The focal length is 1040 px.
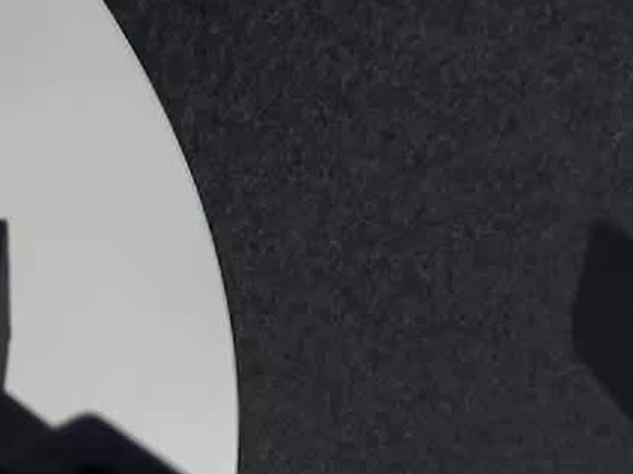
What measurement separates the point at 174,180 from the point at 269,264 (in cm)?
94.4

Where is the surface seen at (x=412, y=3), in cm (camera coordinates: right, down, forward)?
(12.5, -31.4, 143.8)

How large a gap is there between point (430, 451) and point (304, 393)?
0.259 m

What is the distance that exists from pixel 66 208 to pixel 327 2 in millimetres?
875

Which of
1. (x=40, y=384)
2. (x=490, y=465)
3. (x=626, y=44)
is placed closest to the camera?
(x=40, y=384)

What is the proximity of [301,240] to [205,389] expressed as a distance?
0.878 metres

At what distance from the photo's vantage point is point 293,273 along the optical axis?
1.560 m

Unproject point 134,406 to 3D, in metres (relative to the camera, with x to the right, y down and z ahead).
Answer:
(-0.114, 0.106, 0.658)

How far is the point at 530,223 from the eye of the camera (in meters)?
1.662

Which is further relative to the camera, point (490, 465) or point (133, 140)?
point (490, 465)

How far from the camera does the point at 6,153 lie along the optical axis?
0.556 meters

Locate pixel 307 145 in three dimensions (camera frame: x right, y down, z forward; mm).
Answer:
(-15, -128, 1476)

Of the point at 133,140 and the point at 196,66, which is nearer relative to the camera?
the point at 133,140

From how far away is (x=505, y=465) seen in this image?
1864 mm

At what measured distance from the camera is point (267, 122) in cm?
144.1

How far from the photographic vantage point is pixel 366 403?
1712 mm

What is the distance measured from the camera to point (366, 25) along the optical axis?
4.685 feet

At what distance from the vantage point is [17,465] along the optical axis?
0.300 feet

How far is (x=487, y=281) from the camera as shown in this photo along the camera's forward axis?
1.682 metres

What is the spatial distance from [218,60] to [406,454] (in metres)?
0.754

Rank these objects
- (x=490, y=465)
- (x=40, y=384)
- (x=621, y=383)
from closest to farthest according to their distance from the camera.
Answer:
(x=621, y=383) → (x=40, y=384) → (x=490, y=465)

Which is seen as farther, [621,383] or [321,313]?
[321,313]

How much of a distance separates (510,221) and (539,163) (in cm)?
9.6
